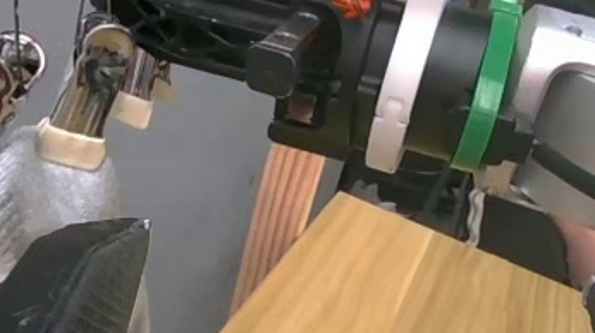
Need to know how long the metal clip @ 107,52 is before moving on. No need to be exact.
3cm
